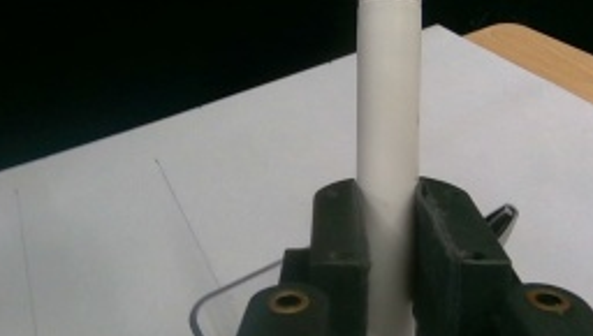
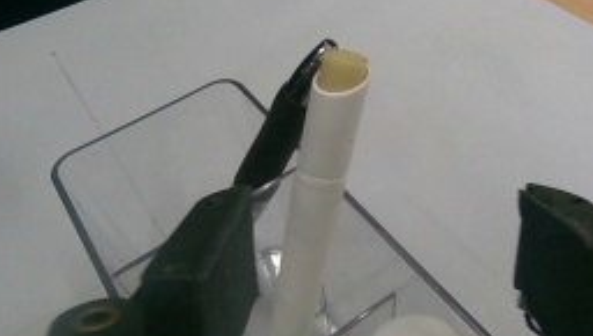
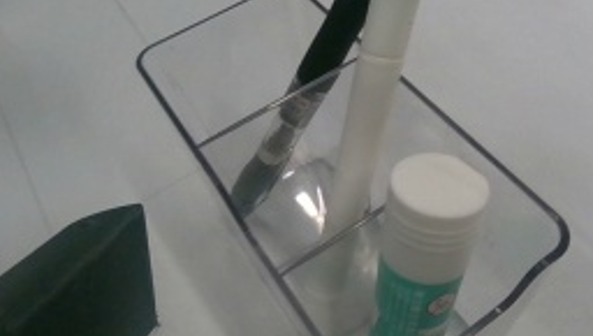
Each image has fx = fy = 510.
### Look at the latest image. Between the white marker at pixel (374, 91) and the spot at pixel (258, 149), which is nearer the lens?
the white marker at pixel (374, 91)

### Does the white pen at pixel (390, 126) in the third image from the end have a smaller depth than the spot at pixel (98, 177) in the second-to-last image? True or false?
true

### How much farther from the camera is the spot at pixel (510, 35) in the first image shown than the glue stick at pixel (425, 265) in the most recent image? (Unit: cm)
36.9 centimetres

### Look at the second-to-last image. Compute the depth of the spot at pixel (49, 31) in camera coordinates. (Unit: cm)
38.4 centimetres

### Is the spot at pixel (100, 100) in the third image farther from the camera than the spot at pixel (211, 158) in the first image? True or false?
false

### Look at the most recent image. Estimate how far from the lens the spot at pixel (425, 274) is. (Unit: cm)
13.0 centimetres

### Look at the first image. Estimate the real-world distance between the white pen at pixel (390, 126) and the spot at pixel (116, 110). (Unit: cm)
62.7 centimetres

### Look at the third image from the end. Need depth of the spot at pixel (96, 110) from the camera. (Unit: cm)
65.1 centimetres

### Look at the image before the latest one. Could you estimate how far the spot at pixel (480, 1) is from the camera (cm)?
35.1 centimetres

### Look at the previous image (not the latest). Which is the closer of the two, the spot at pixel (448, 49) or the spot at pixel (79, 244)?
the spot at pixel (79, 244)

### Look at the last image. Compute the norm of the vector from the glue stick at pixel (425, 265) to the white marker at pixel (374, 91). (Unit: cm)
5.0 centimetres

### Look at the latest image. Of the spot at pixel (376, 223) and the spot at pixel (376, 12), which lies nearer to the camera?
the spot at pixel (376, 12)

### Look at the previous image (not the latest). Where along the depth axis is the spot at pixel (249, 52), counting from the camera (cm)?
34.3 centimetres

